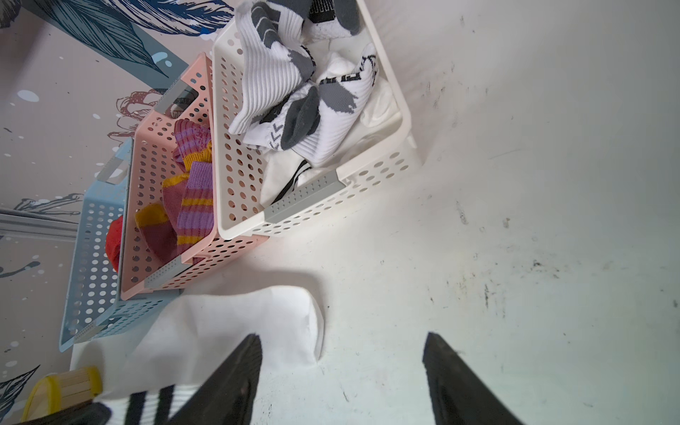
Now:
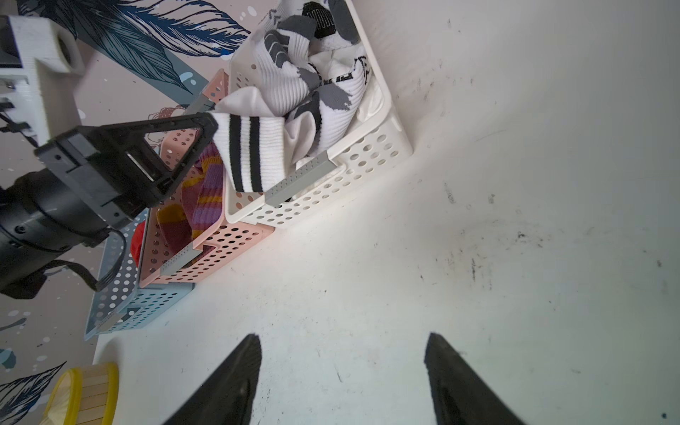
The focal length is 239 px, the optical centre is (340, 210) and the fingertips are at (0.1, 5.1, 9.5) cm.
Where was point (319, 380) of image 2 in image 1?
[324, 398]
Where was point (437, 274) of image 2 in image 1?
[449, 297]
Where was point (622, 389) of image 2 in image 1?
out of view
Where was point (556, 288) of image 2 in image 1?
[572, 321]
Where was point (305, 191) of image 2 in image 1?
[308, 207]
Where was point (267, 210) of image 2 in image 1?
[264, 224]
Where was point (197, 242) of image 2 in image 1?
[186, 256]
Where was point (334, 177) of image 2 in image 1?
[340, 192]
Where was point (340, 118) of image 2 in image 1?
[342, 121]
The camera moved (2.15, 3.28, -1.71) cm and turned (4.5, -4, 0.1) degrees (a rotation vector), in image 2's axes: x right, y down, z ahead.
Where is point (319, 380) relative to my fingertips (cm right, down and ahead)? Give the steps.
Same point in image 1: (324, 398)
Lens distortion: small
Corrected for the turn = (324, 398) rotated by (-4.5, 4, -0.1) degrees = (341, 430)
Shift in y = 430 - 380 = 50 px
Pixels from centre = 430 - 210 = 220 px
Depth = (focal length · move down - pixels from centre · move ahead) / shift = (239 · 3.28 - 220 · (-1.71)) / 50 = (783.92 - (-376.2)) / 50 = 1160.12 / 50 = 23.2 cm
Right of the camera ≈ -2.1 cm
Down from the camera ≈ 15.5 cm
From the fingertips = (right, down, depth) - fingertips = (-2.1, 15.5, 23.2) - (0.1, 5.1, 9.5) = (-2.2, 10.4, 13.7) cm
Between the fingers? no
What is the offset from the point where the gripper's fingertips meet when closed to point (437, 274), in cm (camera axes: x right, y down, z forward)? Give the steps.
Same point in image 1: (449, 297)
Lens distortion: small
Corrected for the turn = (449, 297) rotated by (-4.5, 4, -0.1) degrees = (474, 322)
Shift in y = 322 - 274 = 48 px
Pixels from centre = 322 - 210 = 112 px
Depth = (focal length · move down - pixels from centre · move ahead) / shift = (239 · 3.28 - 112 · (-1.71)) / 48 = (783.92 - (-191.52)) / 48 = 975.44 / 48 = 20.3 cm
Right of the camera ≈ 8.3 cm
Down from the camera ≈ 5.1 cm
From the fingertips = (right, down, depth) - fingertips = (8.3, 5.1, 20.3) - (0.1, 5.1, 9.5) = (8.2, 0.0, 10.8) cm
Between the fingers? no
